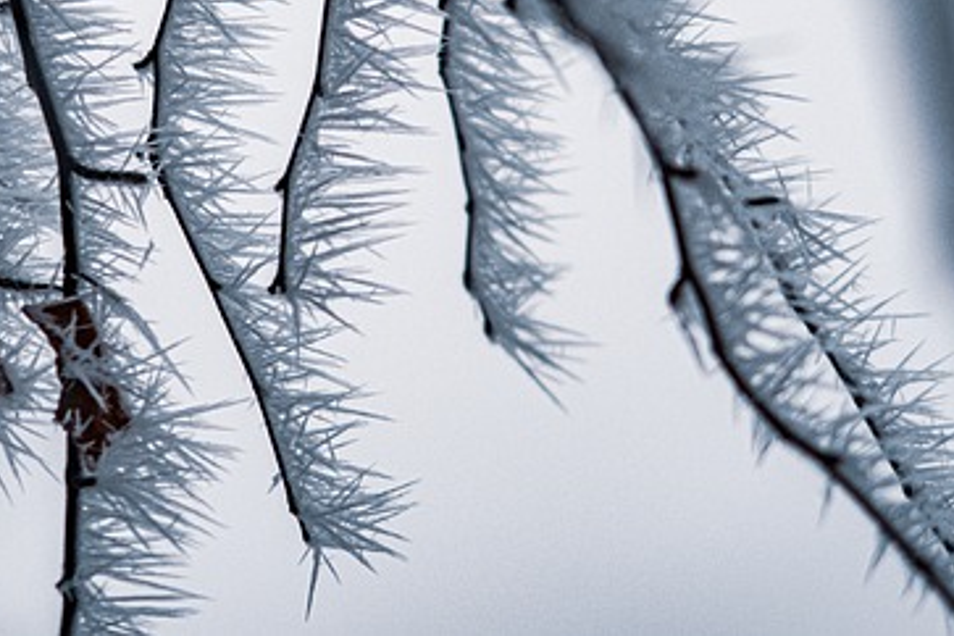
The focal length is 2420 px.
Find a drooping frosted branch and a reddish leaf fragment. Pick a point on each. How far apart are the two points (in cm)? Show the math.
Drooping frosted branch: pixel (503, 151), depth ≈ 45.8 cm
Reddish leaf fragment: pixel (82, 377), depth ≈ 44.8 cm
Difference across the image ≈ 8.9 cm
Depth difference = 45.8 − 44.8 = 1.0 cm
Distance = √(difference across the image² + depth difference²) = √(8.9² + 1.0²) = 9.0 cm
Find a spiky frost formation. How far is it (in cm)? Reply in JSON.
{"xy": [358, 27], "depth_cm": 46.6}
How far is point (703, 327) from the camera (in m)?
0.368
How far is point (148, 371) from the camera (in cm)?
46.6
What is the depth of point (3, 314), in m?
0.475
